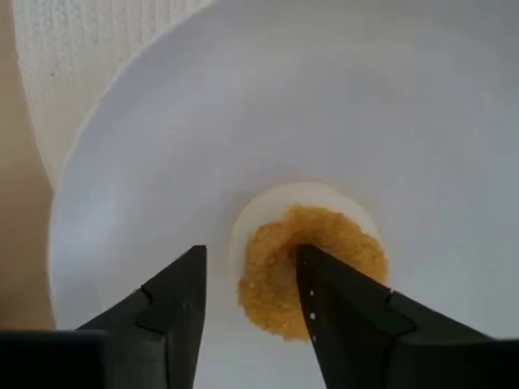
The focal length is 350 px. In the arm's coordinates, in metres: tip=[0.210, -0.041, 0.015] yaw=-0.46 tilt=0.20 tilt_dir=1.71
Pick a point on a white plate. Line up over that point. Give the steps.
White plate: at (142, 163)
Where the gripper would land: (241, 255)
Error right in the picture ≈ -0.034 m
Error up in the picture ≈ 0.029 m
Picture right, in the arm's axes = (cos(yaw), sin(yaw)) = (cos(-0.46), sin(-0.46)) = (0.896, -0.444)
Picture up, in the arm's axes = (-sin(yaw), cos(yaw)) = (0.444, 0.896)
Move = error right × picture right + error up × picture up = -0.034 × (0.896, -0.444) + 0.029 × (0.444, 0.896) = (-0.018, 0.041) m
Target = tip + move = (0.210, -0.041) + (-0.018, 0.041) = (0.192, 0.000) m
Length of the move = √((-0.018)² + 0.041²) = 0.045 m
Lined up already (within 0.02 m)? 0.045 ≥ 0.02, so no
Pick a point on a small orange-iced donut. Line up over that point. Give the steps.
Small orange-iced donut: at (272, 272)
Where the gripper would land: (241, 255)
Error right in the picture ≈ 0.010 m
Error up in the picture ≈ -0.004 m
Picture right, in the arm's axes = (cos(yaw), sin(yaw)) = (cos(-0.46), sin(-0.46)) = (0.896, -0.444)
Picture up, in the arm's axes = (-sin(yaw), cos(yaw)) = (0.444, 0.896)
Move = error right × picture right + error up × picture up = 0.010 × (0.896, -0.444) + (-0.004) × (0.444, 0.896) = (0.007, -0.008) m
Target = tip + move = (0.210, -0.041) + (0.007, -0.008) = (0.217, -0.049) m
Length of the move = √(0.007² + (-0.008)²) = 0.011 m
Lined up already (within 0.02 m)? 0.011 < 0.02, so yes
